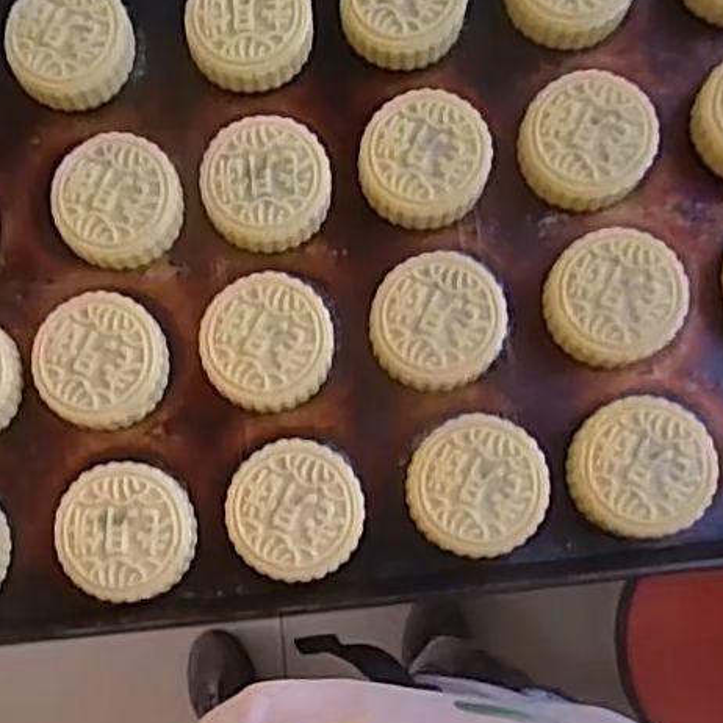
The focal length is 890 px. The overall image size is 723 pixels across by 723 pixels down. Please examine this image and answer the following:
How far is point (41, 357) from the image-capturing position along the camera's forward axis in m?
0.470

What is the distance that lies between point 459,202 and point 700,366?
0.159 meters

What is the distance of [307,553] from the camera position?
445 mm

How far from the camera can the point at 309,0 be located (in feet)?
1.740

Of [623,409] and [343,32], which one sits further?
[343,32]

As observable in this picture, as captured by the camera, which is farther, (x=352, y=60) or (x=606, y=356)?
(x=352, y=60)

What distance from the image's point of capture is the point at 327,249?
0.515m

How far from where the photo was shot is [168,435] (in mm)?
483

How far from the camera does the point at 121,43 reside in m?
0.523

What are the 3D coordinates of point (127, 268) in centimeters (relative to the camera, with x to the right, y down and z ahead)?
(-13.4, -5.2, 50.7)

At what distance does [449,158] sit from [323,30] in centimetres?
11.7

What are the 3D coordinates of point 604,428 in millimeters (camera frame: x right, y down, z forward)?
(124, 36, 465)

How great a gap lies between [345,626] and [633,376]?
0.919 m

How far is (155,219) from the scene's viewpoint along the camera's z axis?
0.493 m

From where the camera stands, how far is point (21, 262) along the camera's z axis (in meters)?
0.511

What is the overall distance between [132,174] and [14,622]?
0.253 metres

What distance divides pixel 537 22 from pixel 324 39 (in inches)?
4.75

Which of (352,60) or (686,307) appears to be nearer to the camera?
(686,307)

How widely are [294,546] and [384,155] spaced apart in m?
0.217

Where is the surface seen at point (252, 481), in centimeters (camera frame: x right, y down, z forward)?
(-5.7, 6.2, 45.2)

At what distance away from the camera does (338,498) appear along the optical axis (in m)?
0.451
